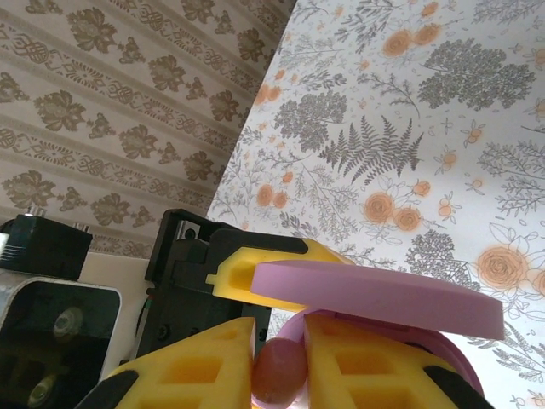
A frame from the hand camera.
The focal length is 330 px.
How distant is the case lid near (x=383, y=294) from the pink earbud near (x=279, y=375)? 0.037 m
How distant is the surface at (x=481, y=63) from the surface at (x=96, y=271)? 0.439 m
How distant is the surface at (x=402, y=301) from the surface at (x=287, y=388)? 0.039 m
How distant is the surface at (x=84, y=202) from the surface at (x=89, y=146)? 0.105 m
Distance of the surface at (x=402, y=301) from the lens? 0.063 m
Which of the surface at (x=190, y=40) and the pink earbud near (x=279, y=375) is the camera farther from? The surface at (x=190, y=40)
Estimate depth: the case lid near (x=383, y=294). 0.064 m
